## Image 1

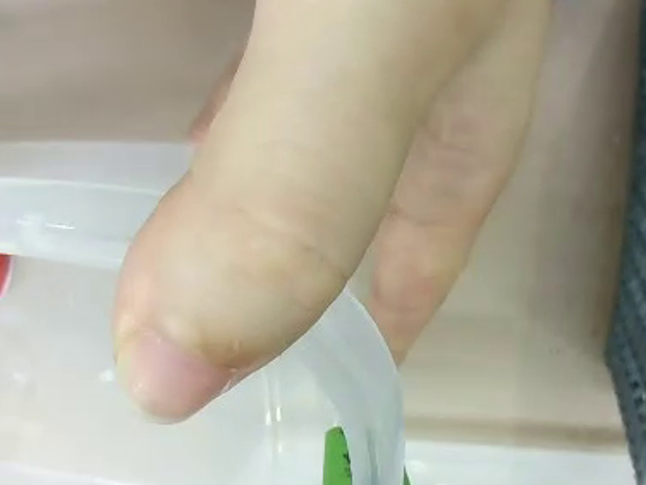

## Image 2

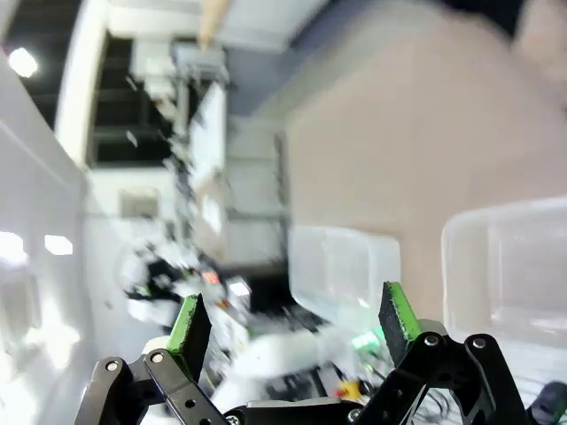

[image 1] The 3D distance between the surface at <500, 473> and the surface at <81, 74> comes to 37 centimeters.
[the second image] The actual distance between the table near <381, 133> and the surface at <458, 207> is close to 25 centimeters.
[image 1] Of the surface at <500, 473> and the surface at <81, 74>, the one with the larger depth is the surface at <500, 473>.
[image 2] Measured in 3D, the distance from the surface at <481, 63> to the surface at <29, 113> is 320 centimeters.
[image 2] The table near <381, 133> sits 66 centimeters from the camera.
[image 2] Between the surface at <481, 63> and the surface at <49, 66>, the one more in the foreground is the surface at <481, 63>.
